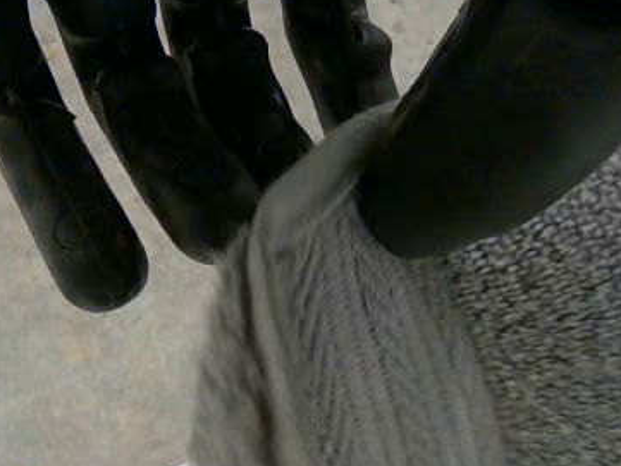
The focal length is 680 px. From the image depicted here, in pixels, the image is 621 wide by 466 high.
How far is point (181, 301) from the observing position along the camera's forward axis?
25.75 inches

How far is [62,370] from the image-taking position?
613mm

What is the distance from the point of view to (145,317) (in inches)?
25.25

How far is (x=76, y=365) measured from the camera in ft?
2.02

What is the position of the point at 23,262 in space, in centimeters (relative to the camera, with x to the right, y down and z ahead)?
(-25.9, 2.7, 60.3)

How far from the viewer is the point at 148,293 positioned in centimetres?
64.3

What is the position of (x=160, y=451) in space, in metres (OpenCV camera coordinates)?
(-0.147, 0.214, 0.643)

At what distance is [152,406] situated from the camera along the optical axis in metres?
0.64

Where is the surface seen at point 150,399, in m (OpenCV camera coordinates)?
(-0.156, 0.162, 0.641)

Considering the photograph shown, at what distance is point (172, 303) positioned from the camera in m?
0.65

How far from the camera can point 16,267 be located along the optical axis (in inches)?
23.67

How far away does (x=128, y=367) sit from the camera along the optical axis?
24.96 inches
